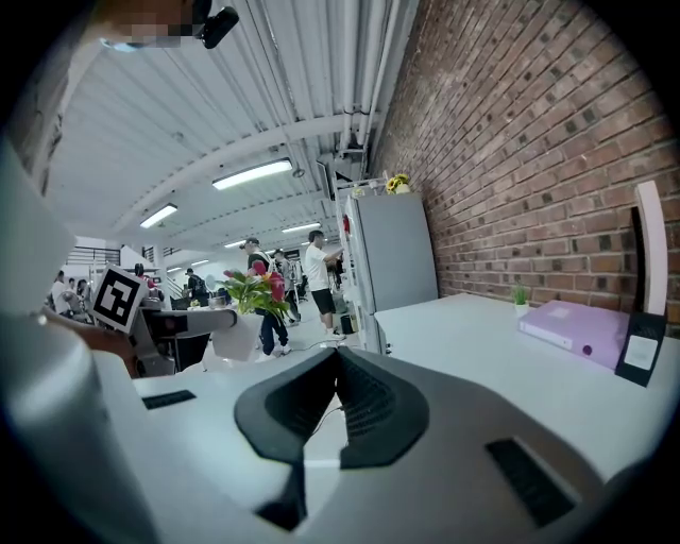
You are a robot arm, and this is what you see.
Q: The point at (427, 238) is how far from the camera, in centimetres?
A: I'd estimate 108.3 centimetres.
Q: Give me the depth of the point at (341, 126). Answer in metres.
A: Approximately 1.620 metres.
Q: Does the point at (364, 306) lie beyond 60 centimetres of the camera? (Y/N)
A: Y.
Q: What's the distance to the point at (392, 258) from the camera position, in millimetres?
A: 1087 millimetres from the camera.
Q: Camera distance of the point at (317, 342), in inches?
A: I'd estimate 93.2 inches.
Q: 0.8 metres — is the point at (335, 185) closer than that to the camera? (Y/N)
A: N.
